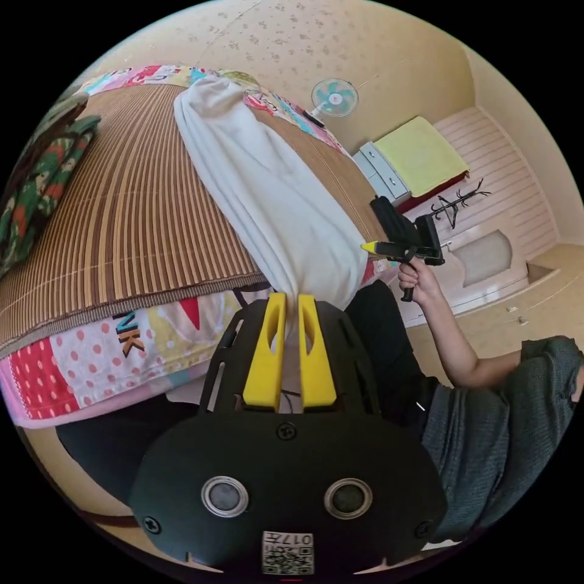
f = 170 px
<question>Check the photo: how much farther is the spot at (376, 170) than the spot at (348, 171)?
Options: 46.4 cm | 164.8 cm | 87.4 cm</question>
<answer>87.4 cm</answer>
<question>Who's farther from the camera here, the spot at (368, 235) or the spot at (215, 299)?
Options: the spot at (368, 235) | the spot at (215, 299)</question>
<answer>the spot at (368, 235)</answer>
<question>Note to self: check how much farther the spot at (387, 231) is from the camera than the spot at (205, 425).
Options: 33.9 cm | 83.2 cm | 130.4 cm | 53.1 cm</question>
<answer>83.2 cm</answer>
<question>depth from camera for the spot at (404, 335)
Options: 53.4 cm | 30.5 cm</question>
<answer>53.4 cm</answer>
